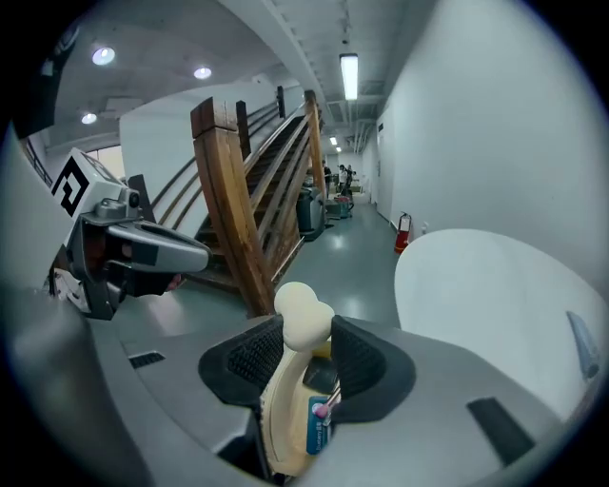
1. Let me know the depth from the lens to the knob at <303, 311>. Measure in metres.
0.098
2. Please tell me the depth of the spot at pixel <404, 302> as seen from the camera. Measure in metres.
0.131
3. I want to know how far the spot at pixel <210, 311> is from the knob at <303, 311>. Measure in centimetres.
144.3
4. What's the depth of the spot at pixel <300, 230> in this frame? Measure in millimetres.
2093
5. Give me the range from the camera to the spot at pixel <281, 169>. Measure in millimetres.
1415
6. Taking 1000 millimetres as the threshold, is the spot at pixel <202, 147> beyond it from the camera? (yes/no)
no
